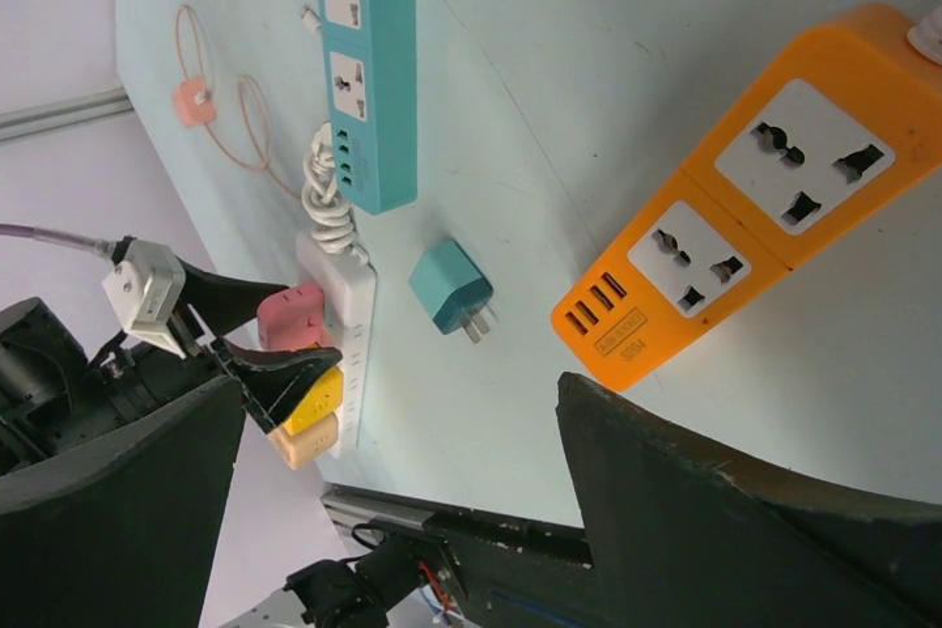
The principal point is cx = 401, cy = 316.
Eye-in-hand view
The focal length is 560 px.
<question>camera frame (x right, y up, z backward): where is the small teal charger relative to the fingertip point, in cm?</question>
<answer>(3.1, 3.4, -18.8)</answer>
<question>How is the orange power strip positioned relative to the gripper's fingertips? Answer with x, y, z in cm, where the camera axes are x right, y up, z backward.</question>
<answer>(11.7, 6.6, -0.1)</answer>
